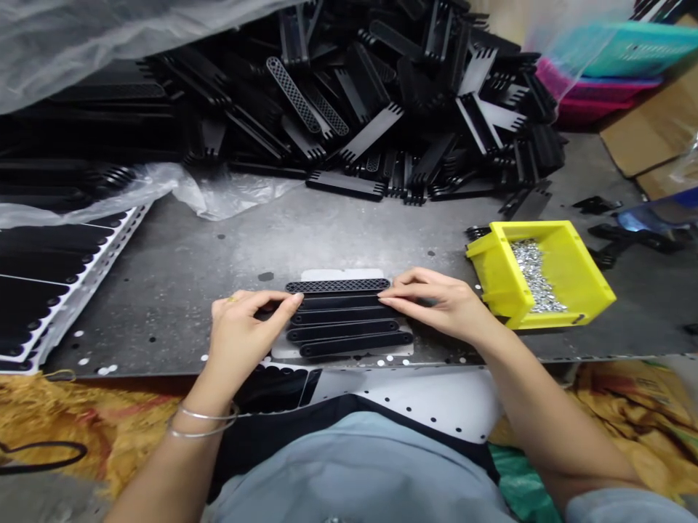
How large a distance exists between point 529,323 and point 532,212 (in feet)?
0.757

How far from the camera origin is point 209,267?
0.315 metres

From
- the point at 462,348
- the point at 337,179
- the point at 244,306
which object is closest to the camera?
the point at 244,306

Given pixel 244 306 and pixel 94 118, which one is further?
pixel 94 118

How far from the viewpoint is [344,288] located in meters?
0.295

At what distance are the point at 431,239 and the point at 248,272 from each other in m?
0.293

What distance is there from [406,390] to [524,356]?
0.200 m

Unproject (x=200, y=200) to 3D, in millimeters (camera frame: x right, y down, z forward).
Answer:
(-229, -122, 341)

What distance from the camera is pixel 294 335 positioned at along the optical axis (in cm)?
26.2

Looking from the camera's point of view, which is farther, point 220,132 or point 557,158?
point 557,158

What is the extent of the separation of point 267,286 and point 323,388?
22.4 centimetres

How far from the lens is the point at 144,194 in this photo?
26.2cm

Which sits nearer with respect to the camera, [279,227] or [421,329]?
[421,329]

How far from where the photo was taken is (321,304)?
0.934 ft

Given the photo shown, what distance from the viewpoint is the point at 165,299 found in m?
0.291

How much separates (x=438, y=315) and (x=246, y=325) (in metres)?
0.202

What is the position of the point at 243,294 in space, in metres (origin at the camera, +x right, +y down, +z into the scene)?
(-0.129, 0.054, 0.271)

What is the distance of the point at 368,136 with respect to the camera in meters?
0.375

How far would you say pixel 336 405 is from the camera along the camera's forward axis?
353 millimetres

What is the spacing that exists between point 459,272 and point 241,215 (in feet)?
1.188

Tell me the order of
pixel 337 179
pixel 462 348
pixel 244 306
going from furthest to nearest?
pixel 337 179, pixel 462 348, pixel 244 306

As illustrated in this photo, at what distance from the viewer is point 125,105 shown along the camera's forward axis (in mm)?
328

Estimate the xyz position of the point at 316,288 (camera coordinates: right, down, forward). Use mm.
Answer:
(-43, 45, 291)
